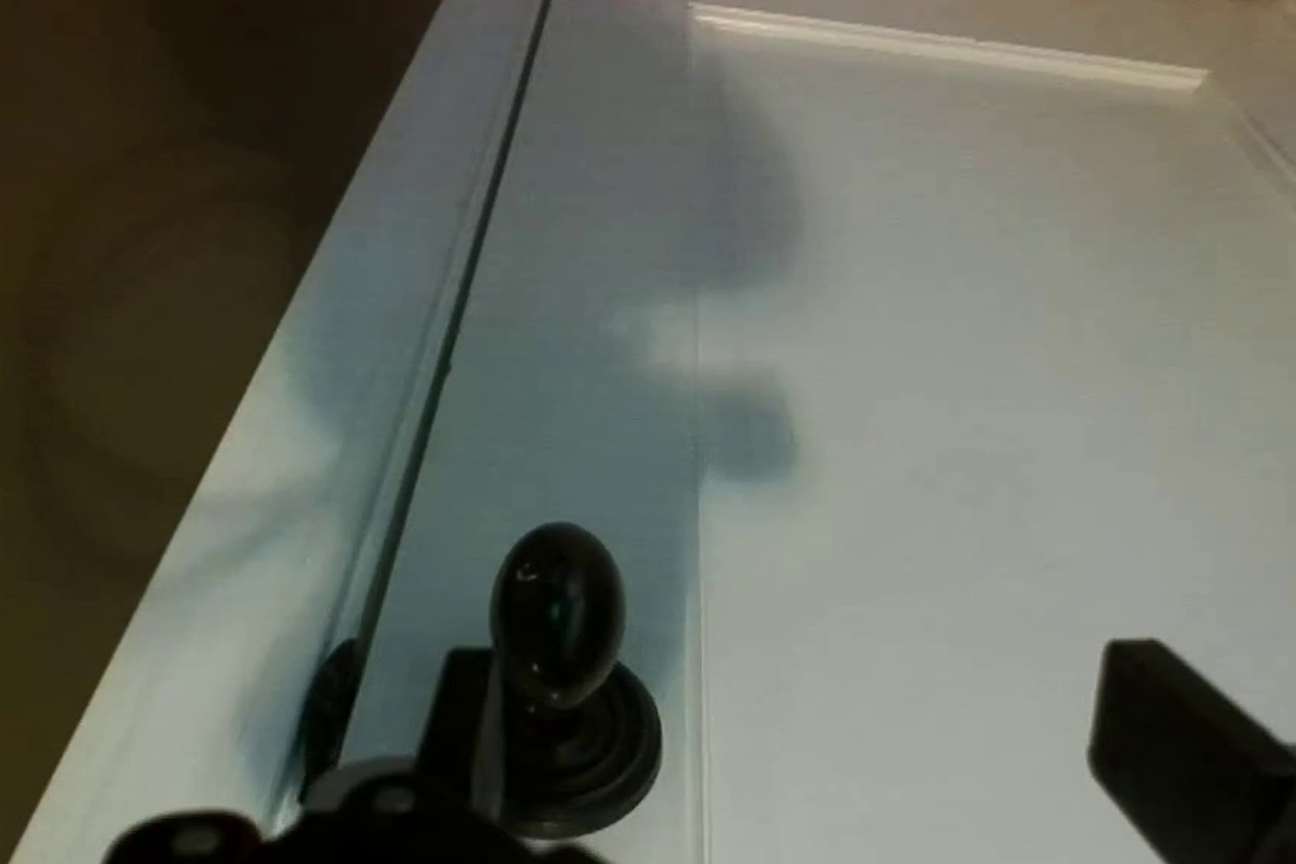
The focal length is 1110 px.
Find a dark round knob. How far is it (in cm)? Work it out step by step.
Pixel: (555, 596)
Opposite edges: (557, 523), (557, 710)
Size in the image = 710 - 523 = 187 px
Physical size ≈ 4.9 cm
Distance = focal length × physical size / size in the image = 1110 × 4.9 / 187 = 29.1 cm
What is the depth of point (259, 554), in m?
0.359
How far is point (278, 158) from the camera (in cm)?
56.2
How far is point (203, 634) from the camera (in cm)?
33.5
